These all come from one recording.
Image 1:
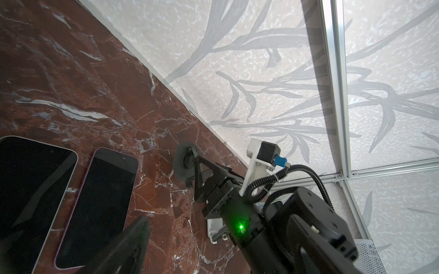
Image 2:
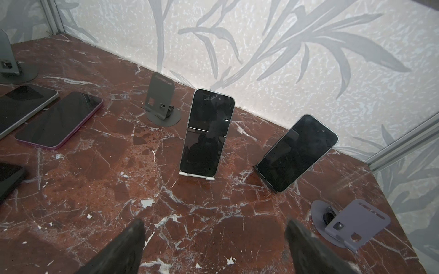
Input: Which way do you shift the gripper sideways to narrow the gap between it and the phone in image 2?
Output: Right
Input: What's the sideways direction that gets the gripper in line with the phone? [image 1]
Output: Left
